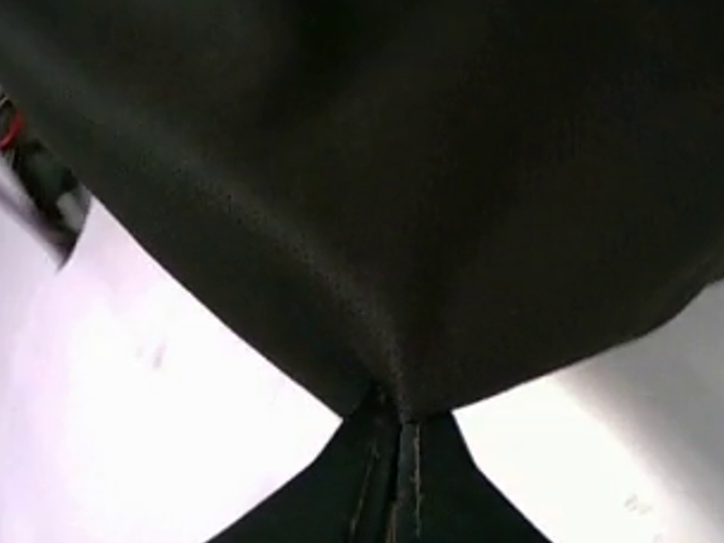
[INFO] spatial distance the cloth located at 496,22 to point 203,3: 64 mm
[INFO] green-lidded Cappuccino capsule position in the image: not in this picture
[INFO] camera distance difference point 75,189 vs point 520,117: 340 mm
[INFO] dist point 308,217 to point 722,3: 117 mm
